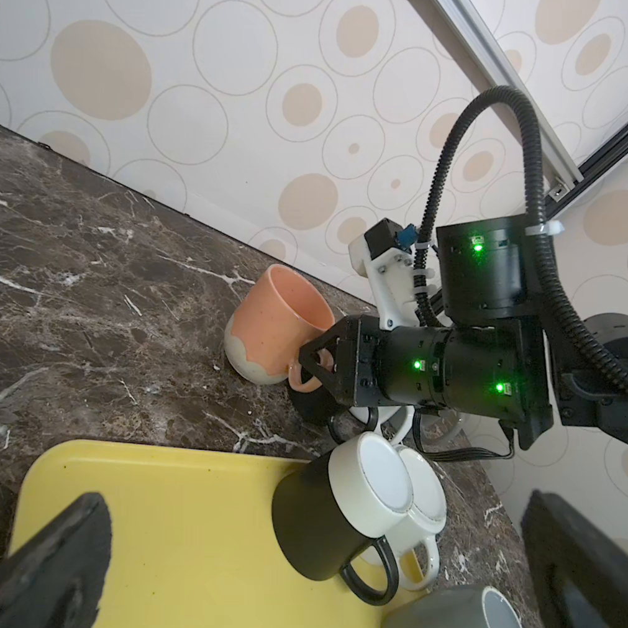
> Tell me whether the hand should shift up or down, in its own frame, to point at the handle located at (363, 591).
down
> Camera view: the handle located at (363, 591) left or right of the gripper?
right
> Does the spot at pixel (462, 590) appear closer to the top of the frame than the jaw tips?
no
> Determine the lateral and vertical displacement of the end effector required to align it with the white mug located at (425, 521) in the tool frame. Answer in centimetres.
right by 10.2 cm; down by 27.0 cm
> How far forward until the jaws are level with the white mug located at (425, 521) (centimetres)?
about 19.1 cm
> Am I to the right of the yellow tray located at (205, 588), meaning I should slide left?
yes
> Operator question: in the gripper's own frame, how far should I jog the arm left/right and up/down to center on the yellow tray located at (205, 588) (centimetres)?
left by 7.8 cm; down by 22.8 cm
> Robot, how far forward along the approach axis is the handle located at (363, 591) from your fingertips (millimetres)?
about 149 mm
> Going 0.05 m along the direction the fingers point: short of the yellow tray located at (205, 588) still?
yes
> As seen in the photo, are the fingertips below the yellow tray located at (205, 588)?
no
